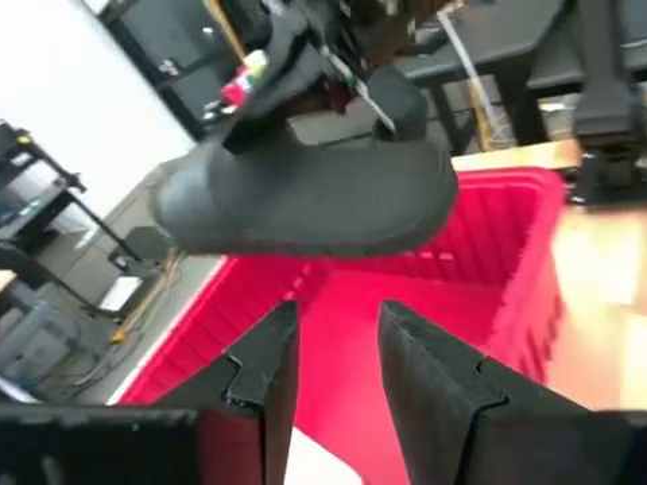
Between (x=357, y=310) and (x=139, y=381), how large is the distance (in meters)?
0.367

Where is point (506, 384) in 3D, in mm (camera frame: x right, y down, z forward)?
(27, 21, 66)

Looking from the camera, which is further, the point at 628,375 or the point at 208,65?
the point at 208,65

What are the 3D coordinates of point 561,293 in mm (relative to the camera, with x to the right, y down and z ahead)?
(321, 69, 604)

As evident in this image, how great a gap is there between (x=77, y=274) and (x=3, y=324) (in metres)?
1.123

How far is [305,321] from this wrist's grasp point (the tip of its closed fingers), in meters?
0.704

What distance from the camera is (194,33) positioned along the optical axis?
4502mm

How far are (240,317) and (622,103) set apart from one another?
611 mm

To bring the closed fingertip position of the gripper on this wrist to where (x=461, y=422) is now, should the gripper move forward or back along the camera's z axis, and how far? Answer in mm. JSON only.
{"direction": "back", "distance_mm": 46}

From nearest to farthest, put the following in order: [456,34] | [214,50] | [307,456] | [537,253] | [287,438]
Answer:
1. [287,438]
2. [537,253]
3. [307,456]
4. [456,34]
5. [214,50]

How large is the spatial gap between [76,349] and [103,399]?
2.519 feet

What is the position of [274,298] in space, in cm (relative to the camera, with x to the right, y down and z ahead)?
(-8.6, 9.7, 74.9)

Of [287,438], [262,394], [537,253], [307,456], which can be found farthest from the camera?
[307,456]

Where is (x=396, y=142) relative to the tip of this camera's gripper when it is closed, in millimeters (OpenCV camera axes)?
(43, -86, 180)

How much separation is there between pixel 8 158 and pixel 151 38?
261.3 cm

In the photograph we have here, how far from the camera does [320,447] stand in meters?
0.570

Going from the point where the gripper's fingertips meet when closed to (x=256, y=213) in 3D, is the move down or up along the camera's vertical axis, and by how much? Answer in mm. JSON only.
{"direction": "up", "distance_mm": 41}

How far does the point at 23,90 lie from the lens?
13.163 feet

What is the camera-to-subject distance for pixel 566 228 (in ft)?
2.254

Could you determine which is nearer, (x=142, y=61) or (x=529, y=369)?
(x=529, y=369)

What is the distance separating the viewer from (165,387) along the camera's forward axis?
1.946 ft

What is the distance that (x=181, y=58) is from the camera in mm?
4809

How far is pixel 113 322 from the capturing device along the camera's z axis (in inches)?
124.33

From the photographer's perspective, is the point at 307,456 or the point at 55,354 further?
the point at 55,354

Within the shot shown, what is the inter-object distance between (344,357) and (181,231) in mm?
436

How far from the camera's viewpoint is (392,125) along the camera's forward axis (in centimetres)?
28.1

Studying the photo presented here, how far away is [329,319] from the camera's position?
2.544ft
